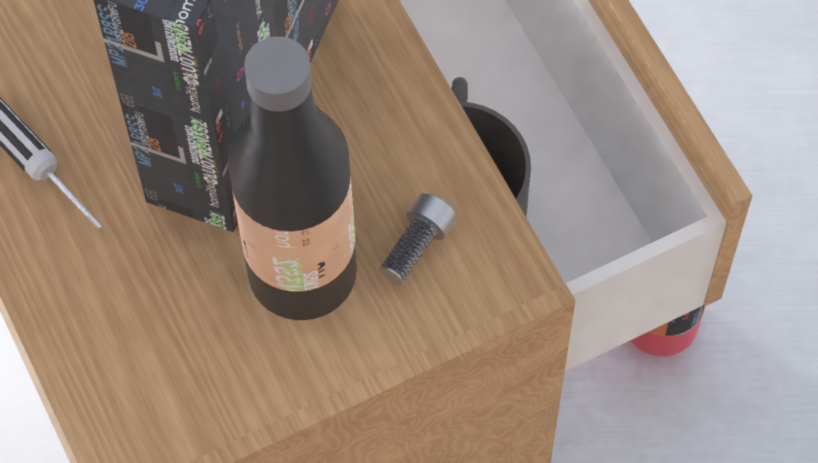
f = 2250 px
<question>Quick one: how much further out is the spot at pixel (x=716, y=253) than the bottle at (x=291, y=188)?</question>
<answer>~24 cm</answer>
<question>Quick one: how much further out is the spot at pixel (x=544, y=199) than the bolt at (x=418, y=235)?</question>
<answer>~21 cm</answer>
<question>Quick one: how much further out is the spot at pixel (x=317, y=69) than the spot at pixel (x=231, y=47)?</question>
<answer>~18 cm</answer>
